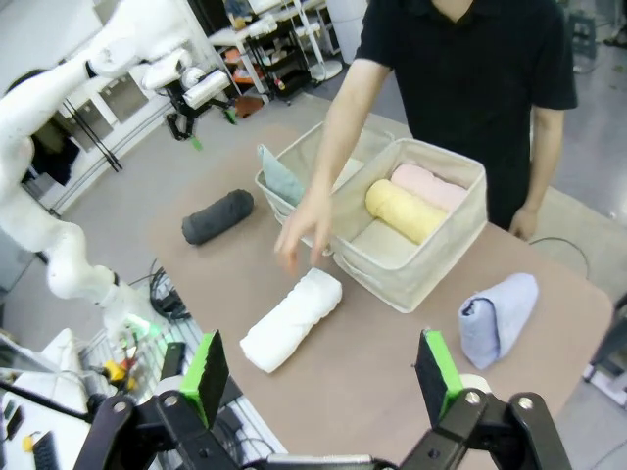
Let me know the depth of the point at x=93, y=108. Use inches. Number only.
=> 134.6
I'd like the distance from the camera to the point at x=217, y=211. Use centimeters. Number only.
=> 90.5
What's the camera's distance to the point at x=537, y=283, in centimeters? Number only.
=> 57.4
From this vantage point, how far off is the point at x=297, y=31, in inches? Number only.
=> 111.3
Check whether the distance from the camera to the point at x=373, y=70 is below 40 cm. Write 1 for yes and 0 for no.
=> 0
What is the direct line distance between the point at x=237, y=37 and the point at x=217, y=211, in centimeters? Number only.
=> 242.6
